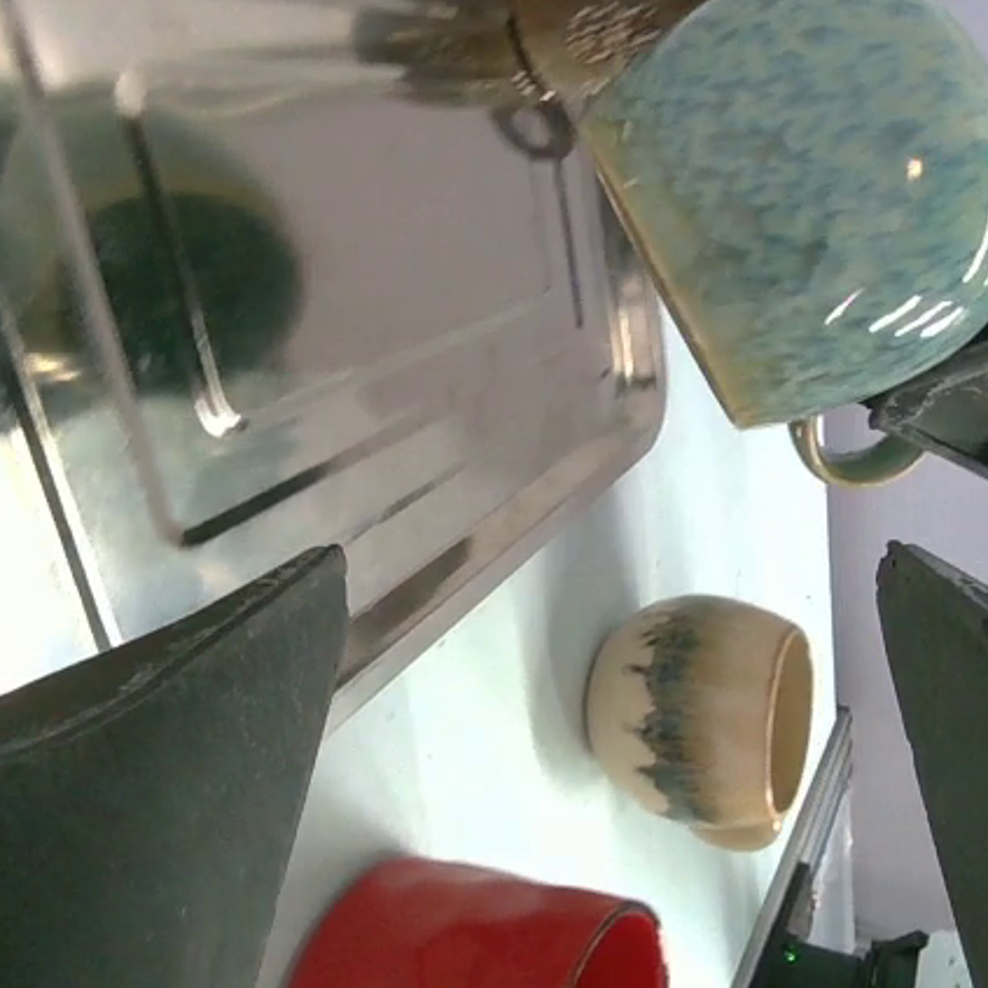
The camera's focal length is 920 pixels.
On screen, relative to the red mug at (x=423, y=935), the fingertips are higher.
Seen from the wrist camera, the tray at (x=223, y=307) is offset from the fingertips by 97 mm to the left.
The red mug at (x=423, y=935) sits 164 mm from the gripper's fingertips.
